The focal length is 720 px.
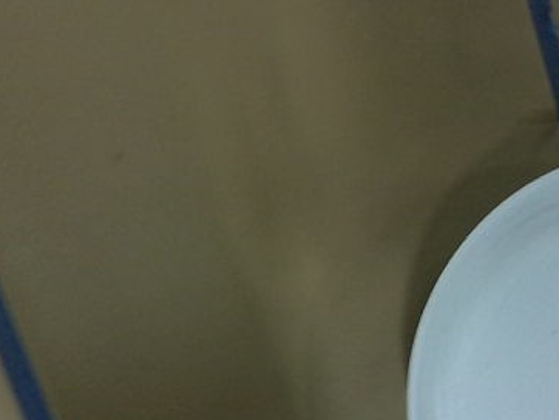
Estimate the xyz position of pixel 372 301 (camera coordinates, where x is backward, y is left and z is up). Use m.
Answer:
(-0.293, -0.039, -0.038)

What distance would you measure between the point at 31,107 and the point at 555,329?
0.228m

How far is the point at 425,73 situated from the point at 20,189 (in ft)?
0.535

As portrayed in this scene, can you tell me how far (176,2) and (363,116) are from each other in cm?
8.4

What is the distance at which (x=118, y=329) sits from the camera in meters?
0.286

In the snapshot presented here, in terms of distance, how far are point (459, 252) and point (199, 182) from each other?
0.104 meters

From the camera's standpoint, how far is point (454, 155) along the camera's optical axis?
0.958 feet

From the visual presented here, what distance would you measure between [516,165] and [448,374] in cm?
9.2

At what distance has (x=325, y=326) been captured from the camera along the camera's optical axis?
0.960 feet

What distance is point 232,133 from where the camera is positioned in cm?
28.4

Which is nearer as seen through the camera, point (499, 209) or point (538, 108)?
point (499, 209)

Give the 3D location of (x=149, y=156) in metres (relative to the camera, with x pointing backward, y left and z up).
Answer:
(-0.282, 0.050, 0.020)

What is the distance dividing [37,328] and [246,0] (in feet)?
0.488

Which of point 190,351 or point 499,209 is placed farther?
point 190,351

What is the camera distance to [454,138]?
0.292m

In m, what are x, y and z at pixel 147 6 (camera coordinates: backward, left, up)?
(-0.279, 0.049, 0.077)

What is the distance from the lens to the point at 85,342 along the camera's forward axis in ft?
0.936

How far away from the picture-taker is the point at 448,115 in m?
0.291

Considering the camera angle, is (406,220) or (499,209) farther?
(406,220)

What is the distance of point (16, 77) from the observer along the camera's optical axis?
0.908ft

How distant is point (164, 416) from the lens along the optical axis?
0.290 meters
